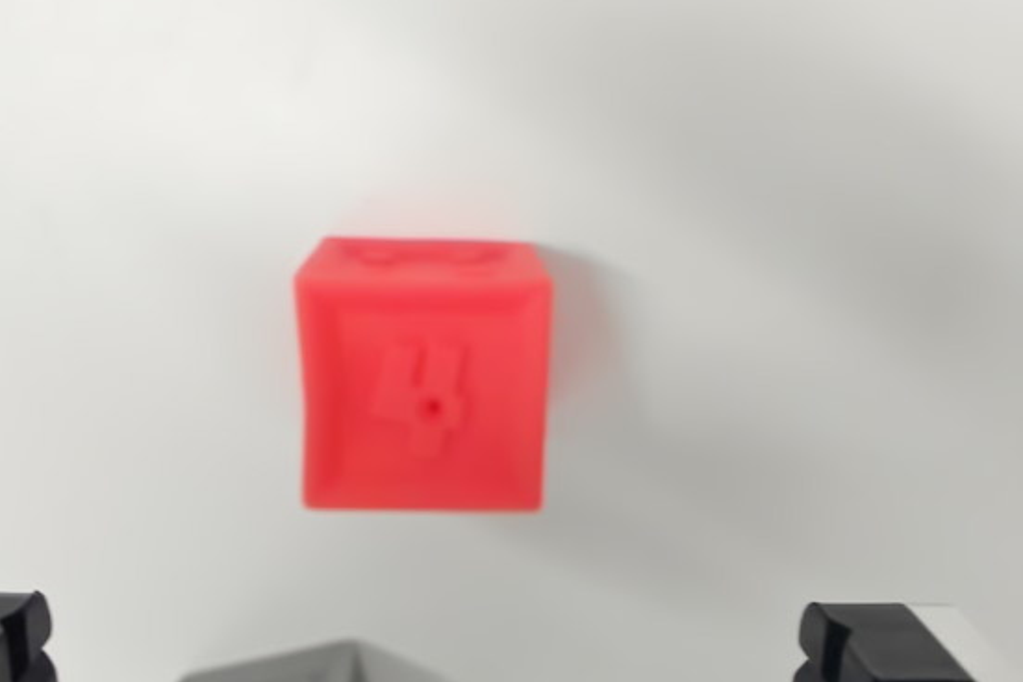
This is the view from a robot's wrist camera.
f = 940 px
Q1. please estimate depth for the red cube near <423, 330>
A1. The camera sees the red cube near <423, 330> at a depth of 19.9 cm.

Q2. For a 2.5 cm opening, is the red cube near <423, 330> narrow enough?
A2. No

